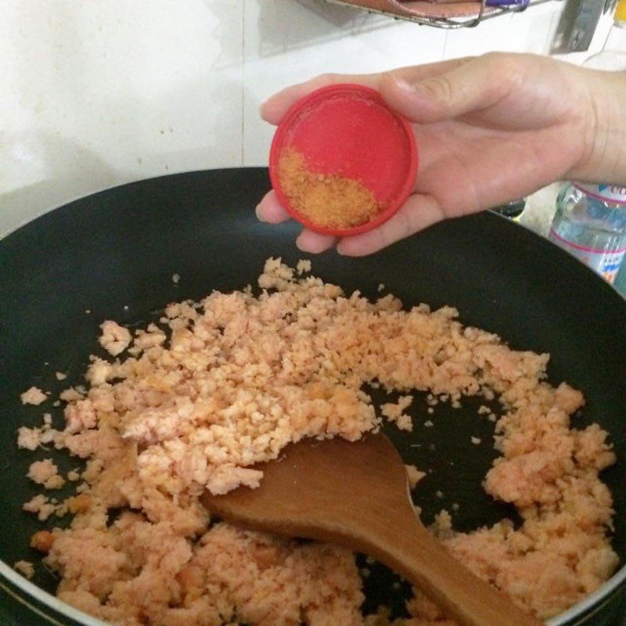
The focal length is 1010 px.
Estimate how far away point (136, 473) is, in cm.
40.2
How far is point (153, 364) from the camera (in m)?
0.45
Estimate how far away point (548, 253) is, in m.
0.48
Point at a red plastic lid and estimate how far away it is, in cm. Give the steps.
Position in the image: (349, 147)
Opposite edges: (288, 113), (413, 185)
Size in the image = √((413 − 288)² + (185 − 113)²) = 144 px
Actual size ≈ 6.0 cm
Distance from the camera = focal length × actual size ÷ size in the image = 1010 × 6.0 ÷ 144 = 42.1 cm
